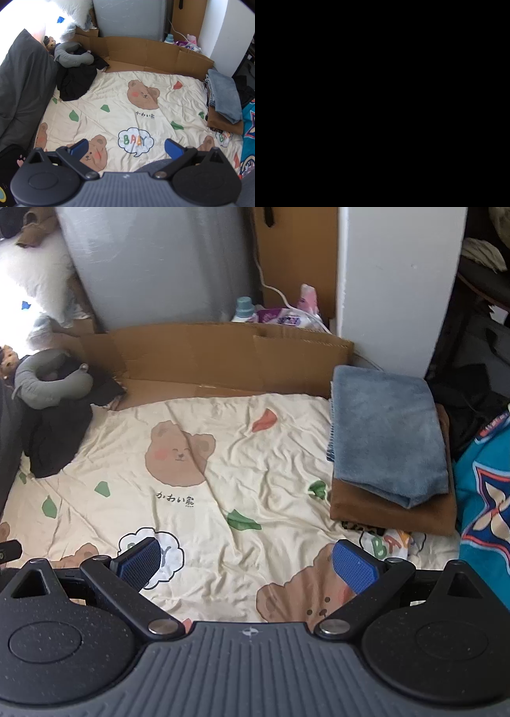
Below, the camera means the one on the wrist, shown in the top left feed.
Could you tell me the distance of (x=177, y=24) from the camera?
2.170ft

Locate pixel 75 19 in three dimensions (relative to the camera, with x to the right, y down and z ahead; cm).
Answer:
(-33.4, -58.8, 53.5)

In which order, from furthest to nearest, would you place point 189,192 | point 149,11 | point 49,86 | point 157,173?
point 49,86 > point 149,11 > point 157,173 > point 189,192

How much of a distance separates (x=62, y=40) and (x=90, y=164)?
0.858m

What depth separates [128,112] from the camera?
2.032 ft

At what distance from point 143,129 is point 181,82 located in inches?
15.58

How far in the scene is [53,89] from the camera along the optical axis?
0.661 m

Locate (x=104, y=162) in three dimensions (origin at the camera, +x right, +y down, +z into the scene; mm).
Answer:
(-106, 240, 501)

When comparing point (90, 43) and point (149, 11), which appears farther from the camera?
point (90, 43)

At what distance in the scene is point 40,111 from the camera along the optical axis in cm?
60.5

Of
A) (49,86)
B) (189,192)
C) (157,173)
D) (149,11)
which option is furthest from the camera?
(49,86)

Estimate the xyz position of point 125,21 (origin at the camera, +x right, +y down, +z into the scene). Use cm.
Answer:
(-0.9, -56.4, 58.2)

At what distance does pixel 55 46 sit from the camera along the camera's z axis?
0.617m

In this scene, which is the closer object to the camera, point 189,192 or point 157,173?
point 189,192

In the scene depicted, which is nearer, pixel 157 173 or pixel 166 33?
pixel 157 173

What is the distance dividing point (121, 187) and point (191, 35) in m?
0.958

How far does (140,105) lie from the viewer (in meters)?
0.634

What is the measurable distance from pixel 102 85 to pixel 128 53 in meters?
0.309

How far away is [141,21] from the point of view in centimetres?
55.9

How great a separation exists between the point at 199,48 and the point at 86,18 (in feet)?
2.471

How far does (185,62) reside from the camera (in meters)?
0.634

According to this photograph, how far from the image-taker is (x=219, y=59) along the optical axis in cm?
50.7

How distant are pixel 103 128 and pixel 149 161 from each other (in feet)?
0.918
